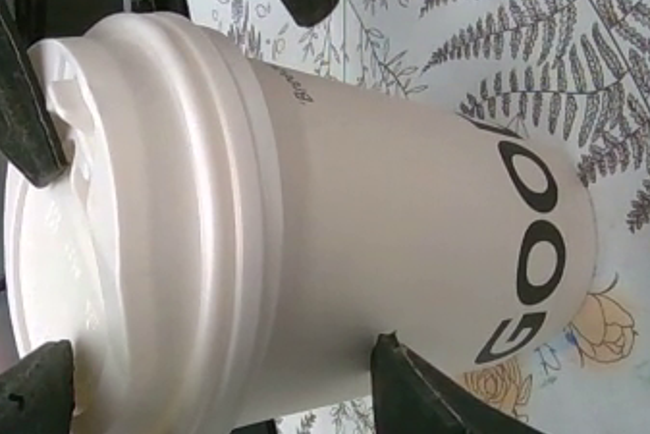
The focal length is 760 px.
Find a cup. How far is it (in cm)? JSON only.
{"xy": [251, 218], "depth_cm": 11.7}
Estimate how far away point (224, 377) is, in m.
0.121
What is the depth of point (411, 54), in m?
0.242
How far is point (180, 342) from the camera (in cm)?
11.8
